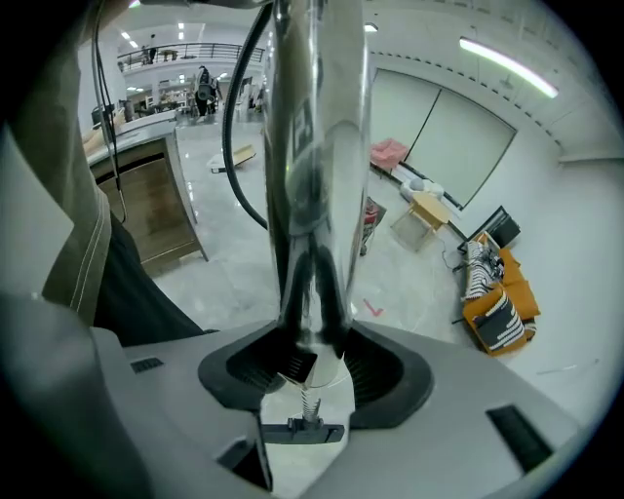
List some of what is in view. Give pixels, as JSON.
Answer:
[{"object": "wood-panelled counter", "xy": [157, 204]}, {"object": "chrome tube", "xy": [312, 147]}]

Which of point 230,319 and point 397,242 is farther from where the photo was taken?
point 397,242

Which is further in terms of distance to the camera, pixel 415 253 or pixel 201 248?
pixel 415 253

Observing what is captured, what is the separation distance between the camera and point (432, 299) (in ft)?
3.670

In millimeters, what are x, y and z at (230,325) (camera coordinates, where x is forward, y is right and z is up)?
(665, -428, -398)

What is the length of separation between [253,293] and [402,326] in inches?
40.47

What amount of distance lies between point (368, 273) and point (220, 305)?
1044 mm

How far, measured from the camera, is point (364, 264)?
118.0cm

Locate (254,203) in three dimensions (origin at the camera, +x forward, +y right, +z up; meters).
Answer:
(1.333, -0.552, 0.441)

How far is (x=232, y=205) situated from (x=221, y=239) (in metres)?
0.426

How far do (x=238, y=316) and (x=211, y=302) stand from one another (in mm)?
179

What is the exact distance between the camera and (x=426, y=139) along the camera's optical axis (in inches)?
92.06

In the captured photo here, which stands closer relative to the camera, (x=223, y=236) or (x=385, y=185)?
(x=223, y=236)

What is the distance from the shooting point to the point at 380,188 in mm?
2526

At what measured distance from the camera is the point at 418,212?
138.7 centimetres

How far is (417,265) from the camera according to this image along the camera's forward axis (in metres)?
1.367

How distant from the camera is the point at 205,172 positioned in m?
1.503

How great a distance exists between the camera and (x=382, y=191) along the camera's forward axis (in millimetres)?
2454
